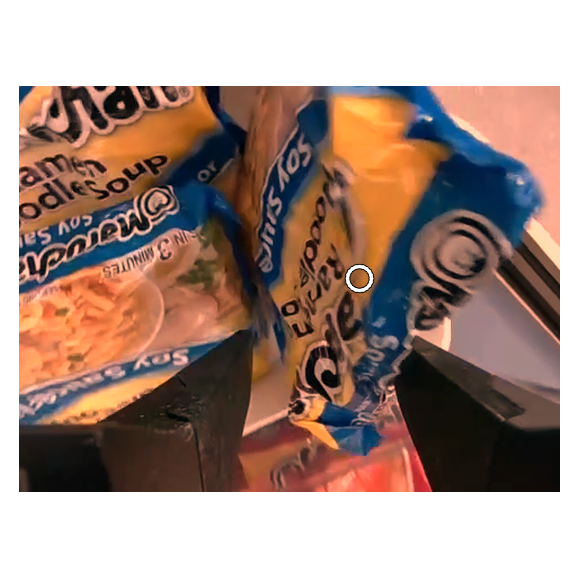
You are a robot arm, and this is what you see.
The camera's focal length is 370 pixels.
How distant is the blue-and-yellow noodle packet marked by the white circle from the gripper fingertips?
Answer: 1.7 inches
